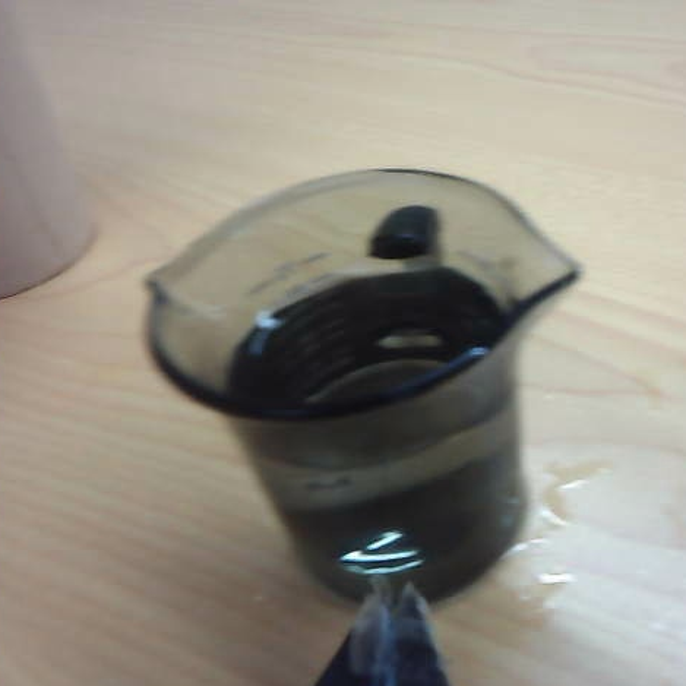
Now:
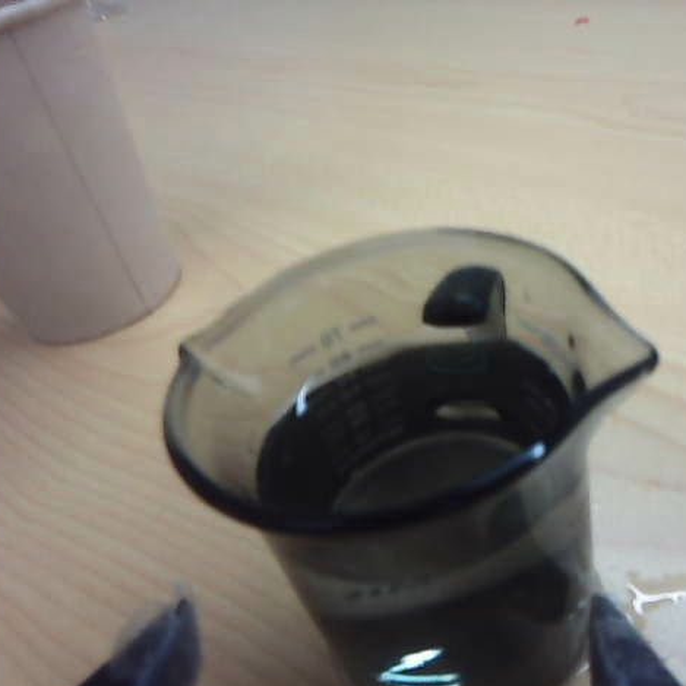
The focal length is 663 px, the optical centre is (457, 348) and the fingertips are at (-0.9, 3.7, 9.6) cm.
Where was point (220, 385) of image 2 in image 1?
[187, 313]
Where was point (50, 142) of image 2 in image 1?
out of view
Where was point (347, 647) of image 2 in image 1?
[313, 533]
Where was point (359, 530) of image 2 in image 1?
[331, 414]
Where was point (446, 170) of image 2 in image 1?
[364, 119]
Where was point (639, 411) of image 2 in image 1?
[555, 333]
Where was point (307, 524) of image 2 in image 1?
[284, 412]
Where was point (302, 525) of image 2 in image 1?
[279, 413]
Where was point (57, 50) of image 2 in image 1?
out of view
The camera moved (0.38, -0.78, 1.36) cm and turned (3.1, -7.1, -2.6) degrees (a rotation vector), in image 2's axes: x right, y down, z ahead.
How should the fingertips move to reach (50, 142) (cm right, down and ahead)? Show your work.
In image 1: out of view, so can't triangulate
Depth ≈ 18.0 cm
Right of the camera = (x - centre x) × depth / focal length = (50 - 457) × 18.0 / 663 = -11.0 cm
Down from the camera = (y - centre y) × depth / focal length = (142 - 348) × 18.0 / 663 = -5.6 cm
From the fingertips = (right, down, depth) - fingertips = (-11.0, -5.6, 18.0) - (-0.9, 3.7, 9.6) = (-10.1, -9.3, 8.4) cm
Would the fingertips close on that exact spot? no
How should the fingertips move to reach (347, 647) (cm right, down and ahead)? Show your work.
In image 1: (313, 533)
Lens distortion: small
Corrected for the turn = (313, 533) rotated by (-3.1, 7.1, 2.6) degrees = (387, 563)
Disparity in y = 563 - 647 = -84 px
Pixels from centre = 563 - 348 = 215 px
Depth = (focal length × move down - pixels from centre × move ahead) / disparity = (663 × (-0.78) - 215 × 1.36) / (-84) = (-517.14 - 292.4) / (-84) = -809.54 / (-84) = 9.6 cm
Right of the camera = (x - centre x) × depth / focal length = (347 - 457) × 9.6 / 663 = -1.6 cm
Down from the camera = (y - centre y) × depth / focal length = (647 - 348) × 9.6 / 663 = 4.3 cm
From the fingertips = (right, down, depth) - fingertips = (-1.6, 4.3, 9.6) - (-0.9, 3.7, 9.6) = (-0.7, 0.6, 0.0) cm
Would the fingertips close on that exact spot? yes
